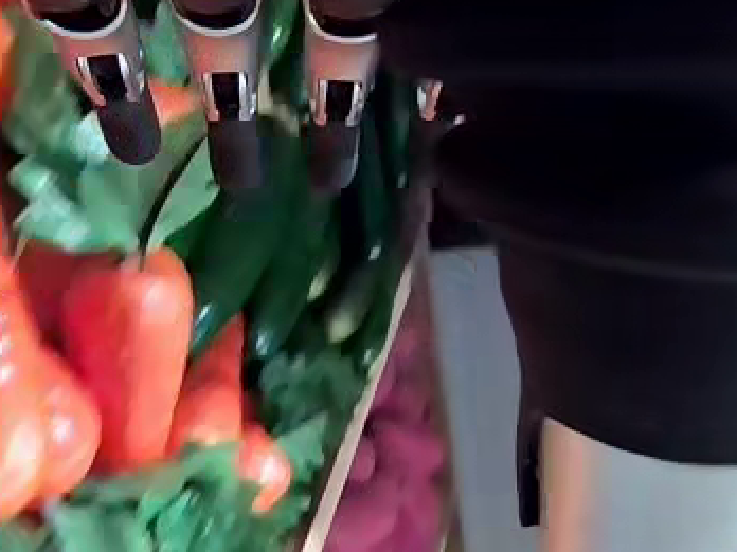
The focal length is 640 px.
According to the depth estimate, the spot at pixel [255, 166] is 175 mm from the camera.
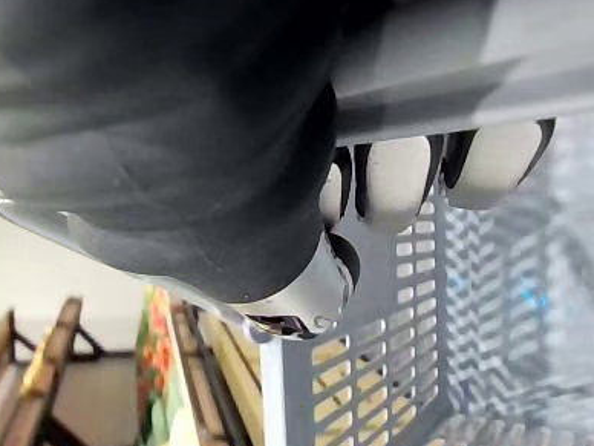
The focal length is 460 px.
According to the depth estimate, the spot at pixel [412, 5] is 65 mm from the camera.
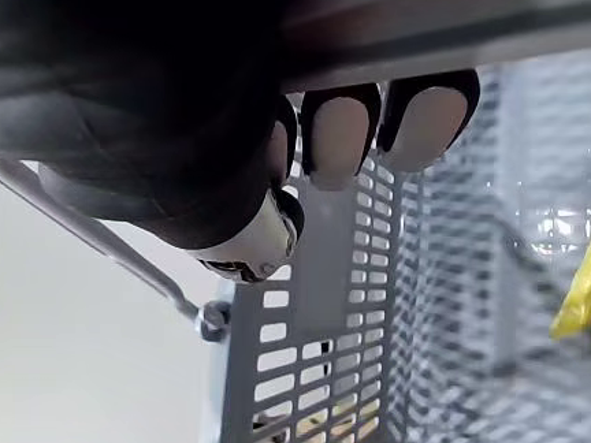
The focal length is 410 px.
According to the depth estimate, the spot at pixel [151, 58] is 45 mm from the camera.
